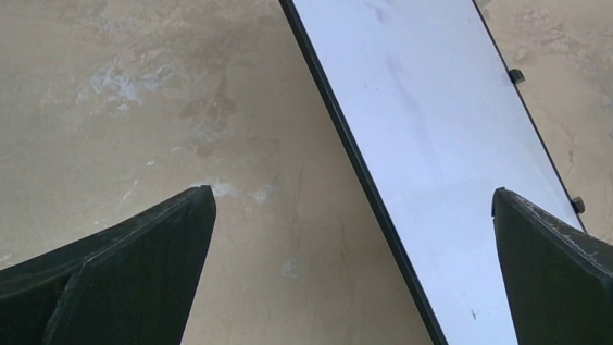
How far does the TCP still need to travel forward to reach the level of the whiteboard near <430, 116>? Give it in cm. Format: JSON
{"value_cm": 13.7}
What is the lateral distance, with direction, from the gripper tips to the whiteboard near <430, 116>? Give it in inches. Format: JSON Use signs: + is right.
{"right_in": 1.8}
